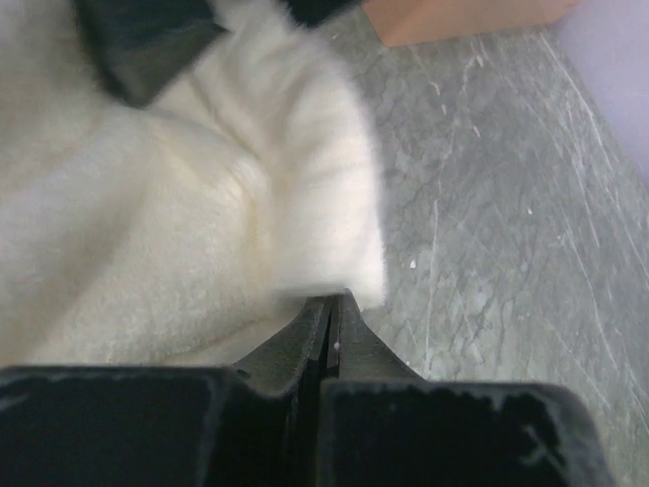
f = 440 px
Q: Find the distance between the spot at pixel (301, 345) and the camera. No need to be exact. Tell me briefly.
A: It's about 9cm away.
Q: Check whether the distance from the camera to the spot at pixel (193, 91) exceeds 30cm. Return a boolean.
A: False
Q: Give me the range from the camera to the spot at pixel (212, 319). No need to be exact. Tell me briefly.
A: 15cm or so.
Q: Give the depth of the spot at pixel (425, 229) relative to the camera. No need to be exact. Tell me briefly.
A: Close to 23cm.
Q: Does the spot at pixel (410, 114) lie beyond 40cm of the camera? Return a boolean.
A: False
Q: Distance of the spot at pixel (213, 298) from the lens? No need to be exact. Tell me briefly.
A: It's about 15cm away.
